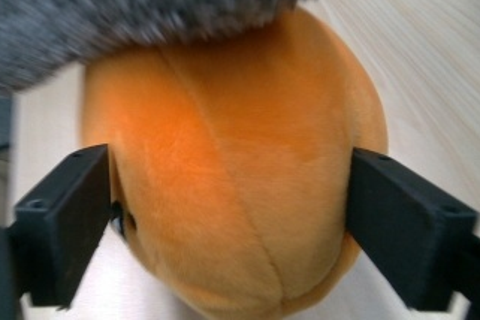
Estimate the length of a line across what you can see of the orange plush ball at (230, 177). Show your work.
True size ≈ 8.5 cm
Edges: (120, 202), (386, 142)
Size in pixels = √((386 − 120)² + (202 − 142)²) = 273 px
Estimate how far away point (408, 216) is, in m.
0.069
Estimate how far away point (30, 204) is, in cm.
6.4
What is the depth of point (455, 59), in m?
0.245
